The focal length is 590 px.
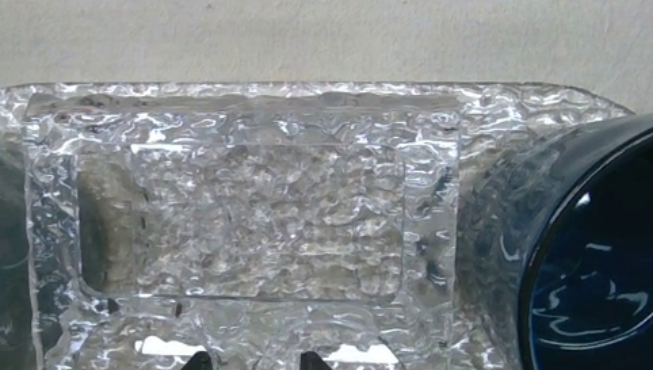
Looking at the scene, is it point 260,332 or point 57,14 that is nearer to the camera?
point 260,332

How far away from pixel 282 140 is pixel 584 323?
0.141m

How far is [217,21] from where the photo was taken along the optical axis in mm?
215

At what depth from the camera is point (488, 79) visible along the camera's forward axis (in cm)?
21.8

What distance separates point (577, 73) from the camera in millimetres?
218

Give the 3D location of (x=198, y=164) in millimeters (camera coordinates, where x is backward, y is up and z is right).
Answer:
(-131, 5, -29)

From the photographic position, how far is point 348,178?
0.132 metres

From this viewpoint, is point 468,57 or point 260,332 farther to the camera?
point 468,57

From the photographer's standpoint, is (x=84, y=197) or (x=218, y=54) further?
(x=218, y=54)

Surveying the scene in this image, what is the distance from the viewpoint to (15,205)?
0.484 ft

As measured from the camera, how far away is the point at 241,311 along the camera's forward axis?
0.135 metres

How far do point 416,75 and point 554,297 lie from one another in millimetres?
92

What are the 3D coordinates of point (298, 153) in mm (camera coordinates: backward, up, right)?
(-131, 7, -7)

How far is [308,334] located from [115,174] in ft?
0.190

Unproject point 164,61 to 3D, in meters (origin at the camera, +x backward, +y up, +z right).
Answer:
(-0.216, 0.046, -0.060)

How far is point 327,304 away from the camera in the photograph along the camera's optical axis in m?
0.135

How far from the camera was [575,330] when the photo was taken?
8.34 inches

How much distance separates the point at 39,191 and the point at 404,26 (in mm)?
139

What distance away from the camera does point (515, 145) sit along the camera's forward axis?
0.714 feet
